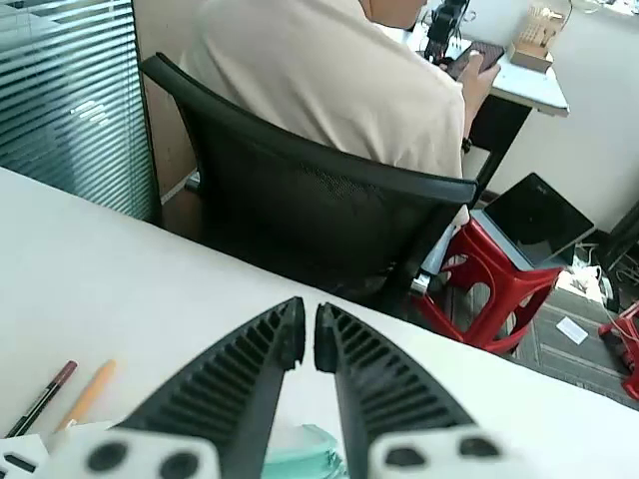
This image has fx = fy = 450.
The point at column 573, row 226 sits 1.280m from the camera.
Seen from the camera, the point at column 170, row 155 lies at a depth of 1.394m.
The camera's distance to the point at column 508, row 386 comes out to 0.551m.
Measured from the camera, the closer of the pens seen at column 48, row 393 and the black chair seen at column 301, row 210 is the pens.
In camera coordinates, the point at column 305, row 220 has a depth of 0.711m.
